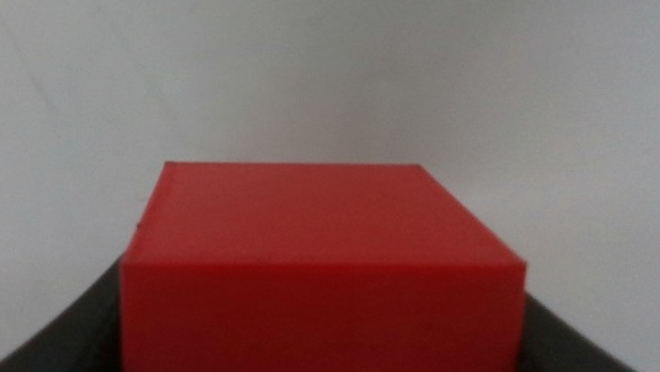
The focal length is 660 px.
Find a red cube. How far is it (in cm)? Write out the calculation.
Pixel: (321, 282)
Opposite edges: (121, 280), (523, 280)
Size in the image = 523 - 121 = 402 px
Real size: about 5.3 cm
Distance from the camera = focal length * real size / size in the image = 660 * 5.3 / 402 = 8.7 cm
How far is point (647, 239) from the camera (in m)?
0.17
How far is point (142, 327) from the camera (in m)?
0.09
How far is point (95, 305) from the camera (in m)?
0.10
